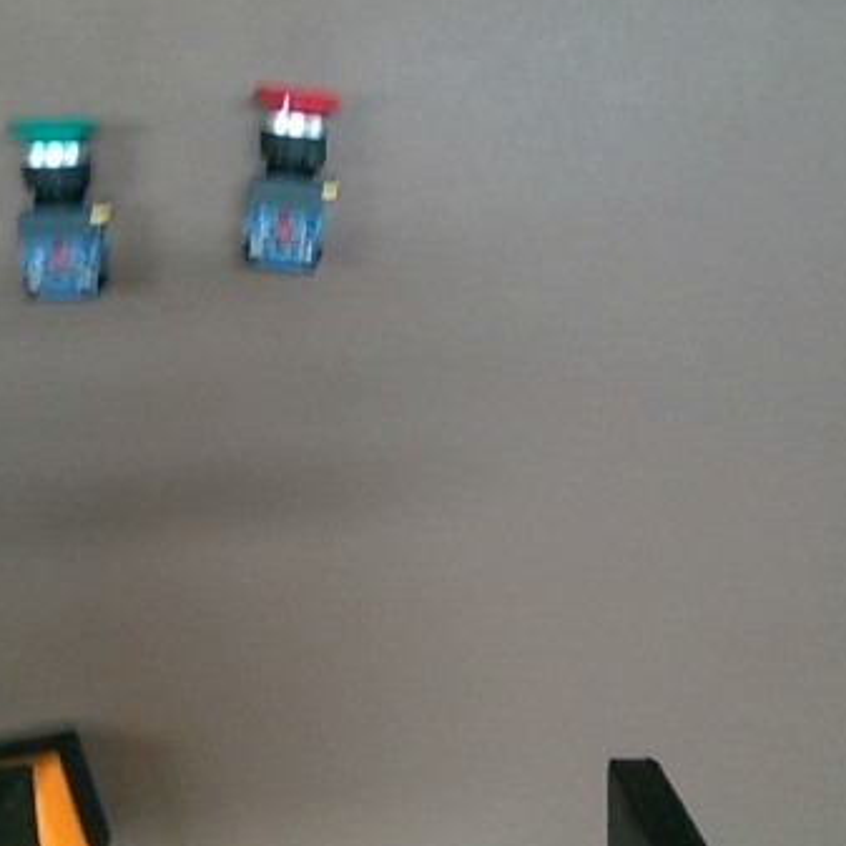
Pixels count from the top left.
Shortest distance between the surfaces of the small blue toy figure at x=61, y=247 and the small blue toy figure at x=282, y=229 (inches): 2.4
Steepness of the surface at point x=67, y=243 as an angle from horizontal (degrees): 9
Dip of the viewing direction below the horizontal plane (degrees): 75
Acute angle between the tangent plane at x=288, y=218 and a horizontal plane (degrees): 7
